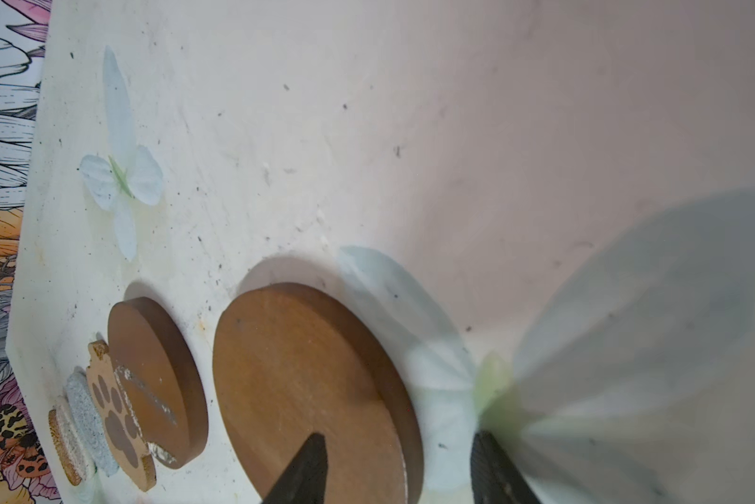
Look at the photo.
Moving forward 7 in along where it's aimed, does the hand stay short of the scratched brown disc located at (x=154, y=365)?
No.
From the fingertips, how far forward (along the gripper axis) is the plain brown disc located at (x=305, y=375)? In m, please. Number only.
0.026
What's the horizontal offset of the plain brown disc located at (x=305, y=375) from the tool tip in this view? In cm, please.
left 3.3
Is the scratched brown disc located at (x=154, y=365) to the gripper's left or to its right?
left
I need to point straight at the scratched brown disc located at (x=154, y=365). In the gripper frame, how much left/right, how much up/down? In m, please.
left 0.145 / down 0.047
